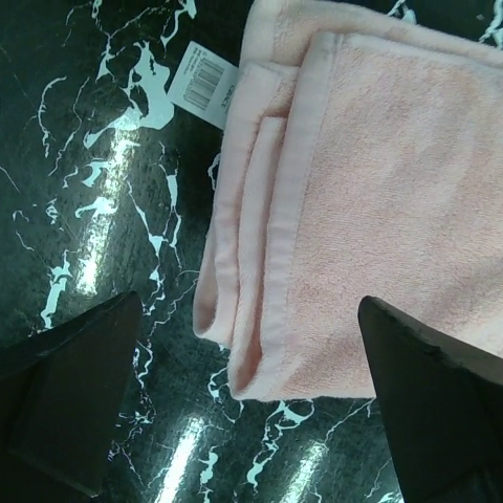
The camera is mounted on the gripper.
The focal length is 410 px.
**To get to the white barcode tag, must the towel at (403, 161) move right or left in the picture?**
left

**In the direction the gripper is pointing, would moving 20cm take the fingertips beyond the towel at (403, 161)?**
yes

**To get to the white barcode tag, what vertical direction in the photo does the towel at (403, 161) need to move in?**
up

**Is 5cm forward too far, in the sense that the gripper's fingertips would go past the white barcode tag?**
no

